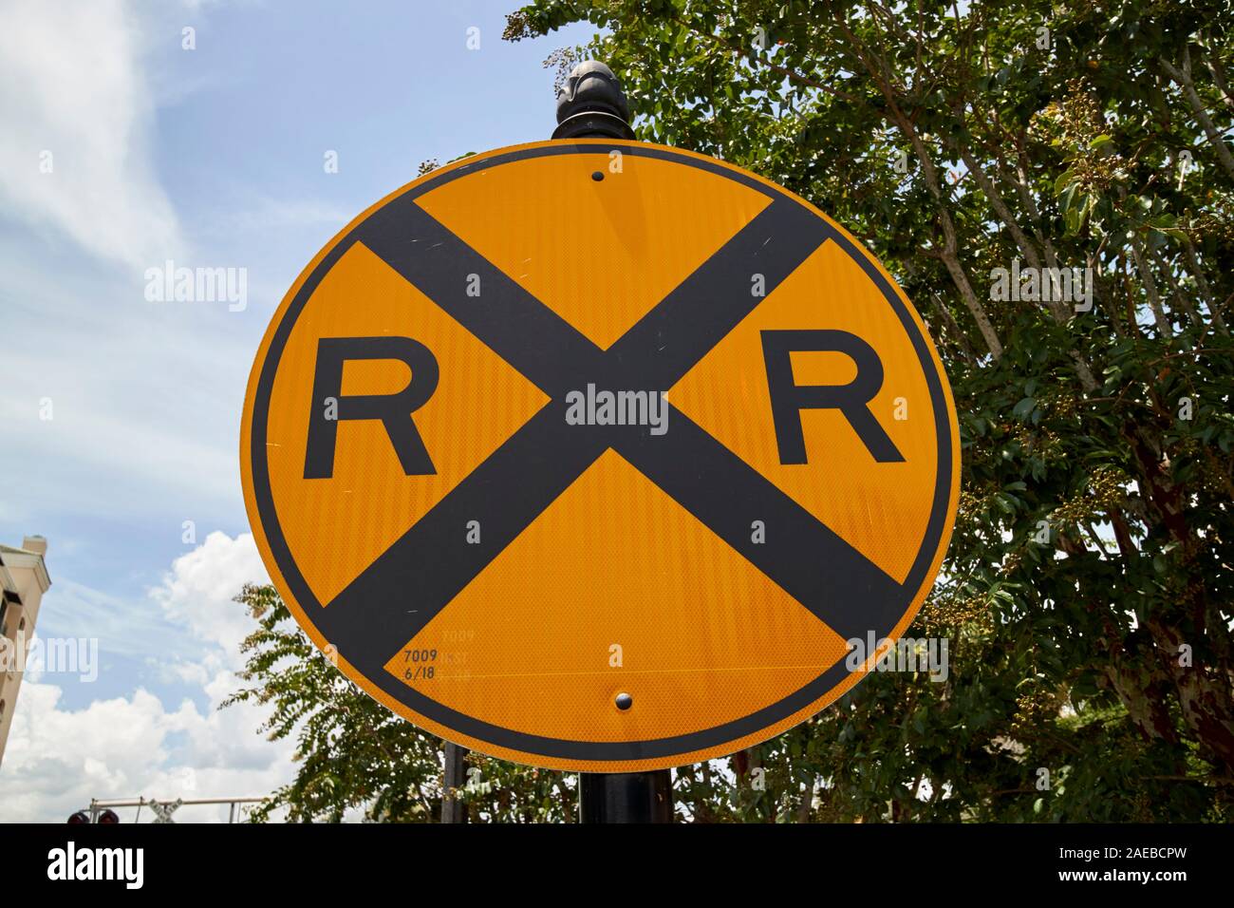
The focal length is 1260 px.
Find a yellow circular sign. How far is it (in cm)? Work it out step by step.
Position in the image: (601, 456)
Opposite edges: (246, 426), (957, 485)
Apparent span = sqrt((957 - 246)^2 + (485 - 426)^2) = 713 px
True span: about 85.0 cm
Depth = focal length * true span / apparent span = 1260 * 85.0 / 713 = 150.2 cm
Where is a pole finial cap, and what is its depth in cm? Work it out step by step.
Position in the image: (592, 104)
Opposite edges: (579, 65), (604, 138)
Apparent span = sqrt((604 - 579)^2 + (138 - 65)^2) = 77 px
True span: about 11.2 cm
Depth = focal length * true span / apparent span = 1260 * 11.2 / 77 = 183.3 cm
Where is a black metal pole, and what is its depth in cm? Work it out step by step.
Position in the image: (608, 122)
Opposite edges: (590, 60), (627, 820)
Apparent span = sqrt((627 - 590)^2 + (820 - 60)^2) = 761 px
True span: about 108.7 cm
Depth = focal length * true span / apparent span = 1260 * 108.7 / 761 = 180.0 cm
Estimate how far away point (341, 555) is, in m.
1.441
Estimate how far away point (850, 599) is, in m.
1.458
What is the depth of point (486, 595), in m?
1.433
